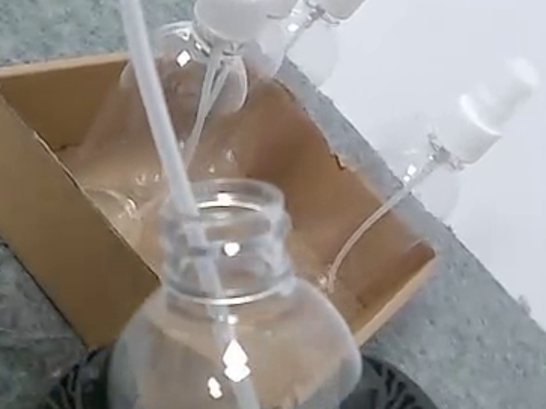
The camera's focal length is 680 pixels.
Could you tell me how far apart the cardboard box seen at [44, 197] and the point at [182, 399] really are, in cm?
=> 14.1 cm
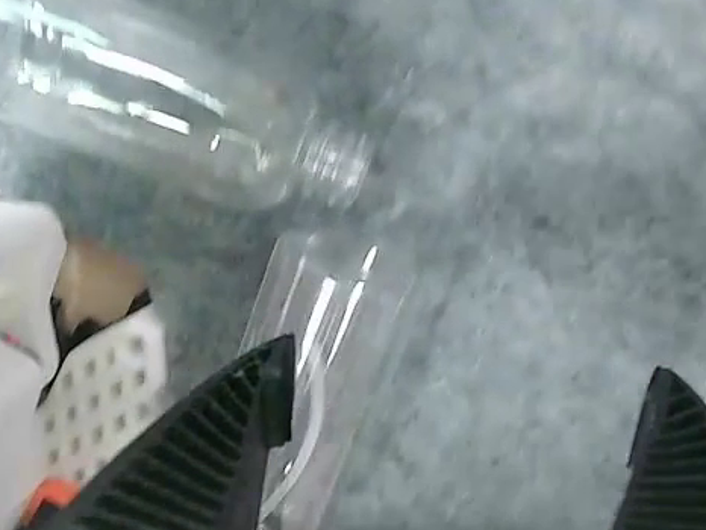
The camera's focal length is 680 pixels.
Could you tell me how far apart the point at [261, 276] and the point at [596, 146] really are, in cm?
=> 10.6 cm
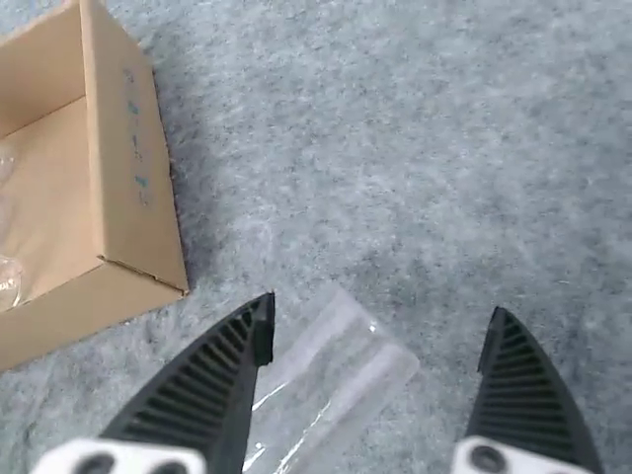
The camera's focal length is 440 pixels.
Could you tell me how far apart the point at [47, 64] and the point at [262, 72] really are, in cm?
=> 13.0 cm
